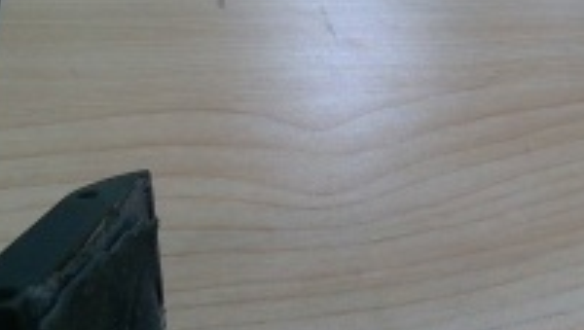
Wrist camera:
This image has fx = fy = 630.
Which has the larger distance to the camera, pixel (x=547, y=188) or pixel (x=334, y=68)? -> Pixel (x=334, y=68).
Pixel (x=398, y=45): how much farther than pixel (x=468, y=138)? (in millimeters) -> 32 millimetres.
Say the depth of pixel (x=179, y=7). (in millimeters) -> 215 millimetres.
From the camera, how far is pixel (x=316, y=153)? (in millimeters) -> 168 millimetres.
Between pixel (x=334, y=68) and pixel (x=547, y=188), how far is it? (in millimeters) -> 73 millimetres.
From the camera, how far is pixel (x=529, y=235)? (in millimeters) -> 152 millimetres.
